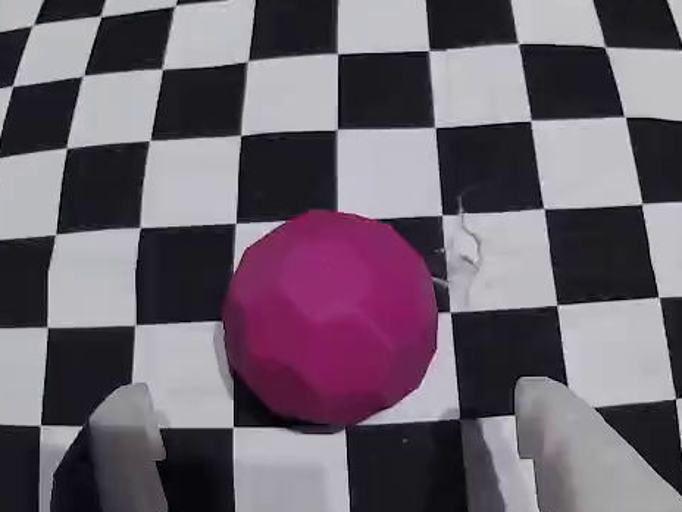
> left or right: which way does the checkered cloth at pixel (x=628, y=93) go to reach the pink ball?
(1) right (2) left
(2)
> Which direction in the image, down or up, should the pink ball be moved toward the checkered cloth at pixel (x=628, y=93)?
(1) up (2) down
(1)
> For grasp planning: is the width of the pink ball less than 0.02 meters?
(1) No (2) Yes
(1)
